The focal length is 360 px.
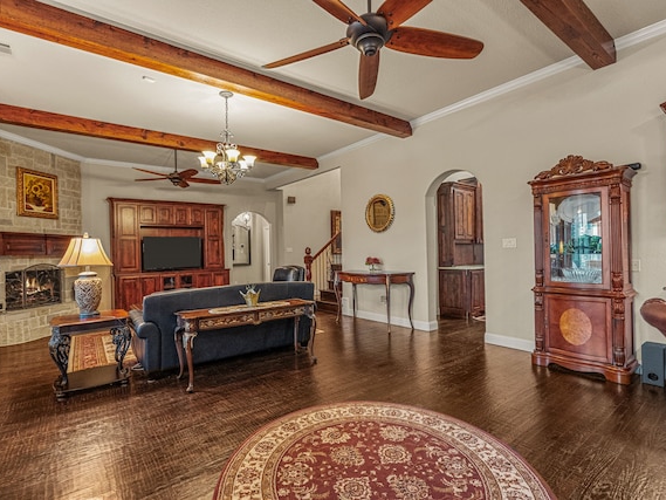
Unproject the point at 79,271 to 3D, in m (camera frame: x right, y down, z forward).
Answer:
(-4.43, 0.37, 6.21)

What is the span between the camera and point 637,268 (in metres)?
3.42

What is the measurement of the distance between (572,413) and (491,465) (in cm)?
105

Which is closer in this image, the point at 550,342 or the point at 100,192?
the point at 550,342

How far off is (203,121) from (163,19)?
230 cm

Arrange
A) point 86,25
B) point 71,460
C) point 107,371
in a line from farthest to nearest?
1. point 107,371
2. point 86,25
3. point 71,460

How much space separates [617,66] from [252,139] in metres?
4.75

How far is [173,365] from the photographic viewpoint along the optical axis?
11.7 ft

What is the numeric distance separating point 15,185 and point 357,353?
18.3ft

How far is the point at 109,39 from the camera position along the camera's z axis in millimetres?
2811

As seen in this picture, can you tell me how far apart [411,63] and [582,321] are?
2958 mm

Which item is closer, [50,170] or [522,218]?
[522,218]

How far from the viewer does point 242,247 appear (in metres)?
10.1

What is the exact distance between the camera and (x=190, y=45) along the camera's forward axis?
3.22 meters

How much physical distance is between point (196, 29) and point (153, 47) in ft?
1.30

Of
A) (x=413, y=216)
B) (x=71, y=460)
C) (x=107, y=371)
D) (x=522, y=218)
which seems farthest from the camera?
(x=413, y=216)

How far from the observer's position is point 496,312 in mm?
4513

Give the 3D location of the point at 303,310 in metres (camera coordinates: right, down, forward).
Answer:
(-0.32, 0.66, 3.97)

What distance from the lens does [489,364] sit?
12.4 ft

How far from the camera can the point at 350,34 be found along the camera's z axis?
7.58 ft

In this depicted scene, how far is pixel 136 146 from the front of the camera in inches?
247

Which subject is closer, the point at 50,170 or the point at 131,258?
the point at 50,170

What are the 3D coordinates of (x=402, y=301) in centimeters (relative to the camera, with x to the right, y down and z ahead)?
(107, 80, 572)
